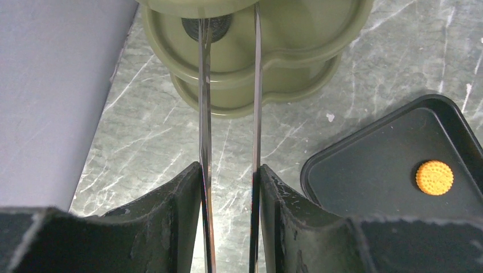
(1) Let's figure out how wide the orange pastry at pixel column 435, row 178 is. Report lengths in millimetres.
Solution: 49
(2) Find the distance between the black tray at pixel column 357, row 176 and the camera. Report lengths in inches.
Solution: 14.0
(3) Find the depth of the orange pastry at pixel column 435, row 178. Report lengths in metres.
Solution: 0.341
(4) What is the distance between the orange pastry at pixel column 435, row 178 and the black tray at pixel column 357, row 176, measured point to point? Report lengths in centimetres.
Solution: 10.4
